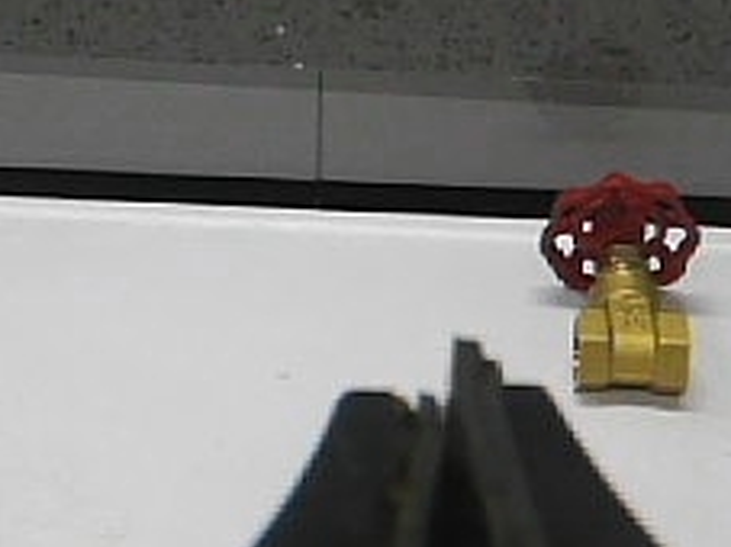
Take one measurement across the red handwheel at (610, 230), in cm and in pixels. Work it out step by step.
Actual size: about 5.2 cm
Edges: (541, 233), (696, 227)
Apparent size = sqrt((696 - 541)^2 + (233 - 227)^2) = 155 px
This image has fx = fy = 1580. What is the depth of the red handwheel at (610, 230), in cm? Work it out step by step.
Distance from the camera = focal length * actual size / apparent size = 1580 * 5.2 / 155 = 53.0 cm
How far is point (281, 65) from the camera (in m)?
0.582
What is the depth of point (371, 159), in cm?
60.7
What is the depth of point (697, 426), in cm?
47.5
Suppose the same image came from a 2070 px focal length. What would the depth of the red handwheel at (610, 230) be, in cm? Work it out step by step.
Distance from the camera = focal length * actual size / apparent size = 2070 * 5.2 / 155 = 69.4 cm
